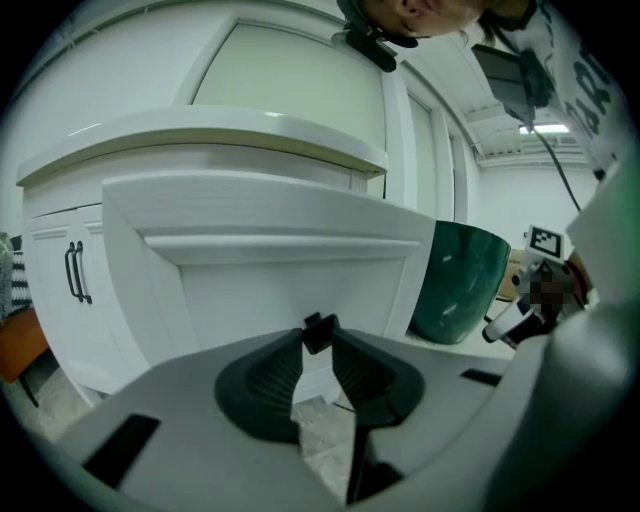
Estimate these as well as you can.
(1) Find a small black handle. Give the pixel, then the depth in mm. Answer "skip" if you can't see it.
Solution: (x=320, y=332), 108 mm
